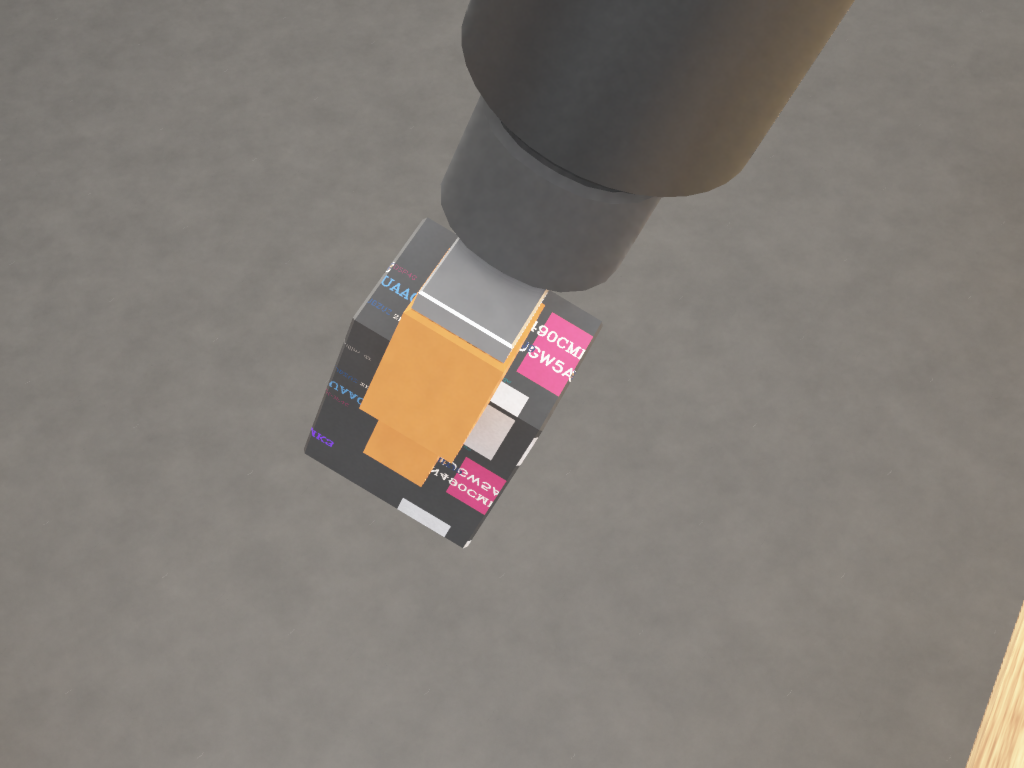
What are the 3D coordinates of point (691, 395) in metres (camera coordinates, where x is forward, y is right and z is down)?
(1.774, 0.209, 0.013)

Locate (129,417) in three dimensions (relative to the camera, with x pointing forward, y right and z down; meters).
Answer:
(1.766, -0.444, 0.039)

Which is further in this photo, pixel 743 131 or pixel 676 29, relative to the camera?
pixel 743 131

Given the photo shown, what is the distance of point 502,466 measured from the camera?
0.378 meters

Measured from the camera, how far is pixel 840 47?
2264 mm

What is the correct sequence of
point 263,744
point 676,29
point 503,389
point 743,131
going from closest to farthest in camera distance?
point 676,29 < point 743,131 < point 503,389 < point 263,744

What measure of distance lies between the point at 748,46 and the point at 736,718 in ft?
4.194

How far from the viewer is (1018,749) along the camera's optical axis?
1.850 ft

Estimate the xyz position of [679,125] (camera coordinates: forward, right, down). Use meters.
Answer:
(0.281, 0.031, -0.048)

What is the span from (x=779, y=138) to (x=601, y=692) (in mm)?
934

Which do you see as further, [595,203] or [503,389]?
[503,389]

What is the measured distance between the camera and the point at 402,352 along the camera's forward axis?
12.61 inches

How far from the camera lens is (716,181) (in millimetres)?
301

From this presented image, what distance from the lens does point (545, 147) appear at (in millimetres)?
291

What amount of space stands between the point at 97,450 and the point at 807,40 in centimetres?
155.6

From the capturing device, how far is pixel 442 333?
1.024ft

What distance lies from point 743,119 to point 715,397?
4.921 ft

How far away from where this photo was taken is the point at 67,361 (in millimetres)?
1833

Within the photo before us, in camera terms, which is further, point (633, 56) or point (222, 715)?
point (222, 715)

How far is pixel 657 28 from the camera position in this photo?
26.4cm

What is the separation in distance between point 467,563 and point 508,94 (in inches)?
52.91

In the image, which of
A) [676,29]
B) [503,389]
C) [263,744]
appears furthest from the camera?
[263,744]

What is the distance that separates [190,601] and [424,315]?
4.369ft
